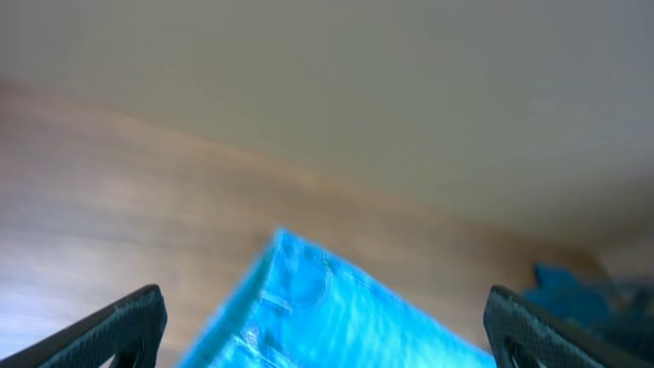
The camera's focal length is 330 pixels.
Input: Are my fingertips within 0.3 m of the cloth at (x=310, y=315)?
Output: nope
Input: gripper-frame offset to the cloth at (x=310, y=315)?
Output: left by 0.027 m / down by 0.326 m / forward by 0.293 m
